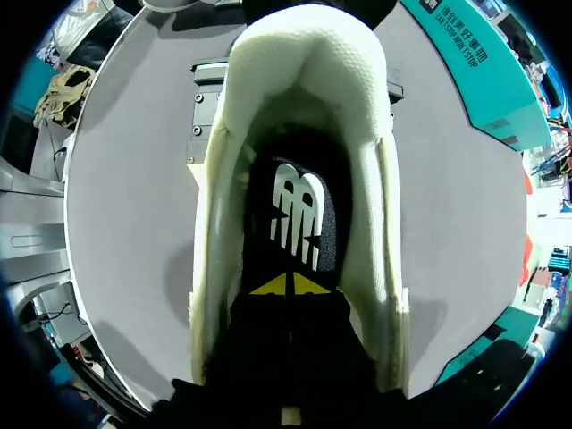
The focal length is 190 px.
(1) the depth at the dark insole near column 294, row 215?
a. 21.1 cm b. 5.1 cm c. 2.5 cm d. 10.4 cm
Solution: d. 10.4 cm
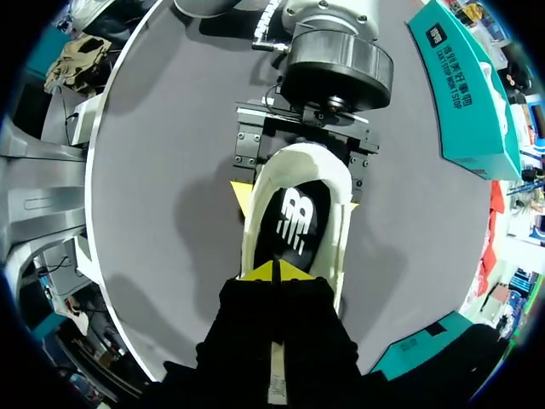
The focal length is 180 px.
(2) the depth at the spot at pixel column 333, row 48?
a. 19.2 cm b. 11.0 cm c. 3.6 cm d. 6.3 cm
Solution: d. 6.3 cm
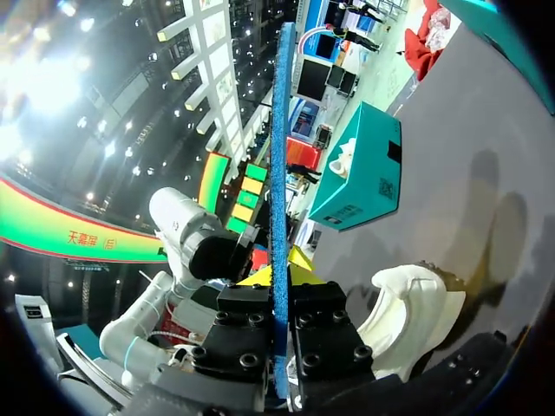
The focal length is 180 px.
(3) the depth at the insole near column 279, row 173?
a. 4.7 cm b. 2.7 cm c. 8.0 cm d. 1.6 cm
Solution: c. 8.0 cm
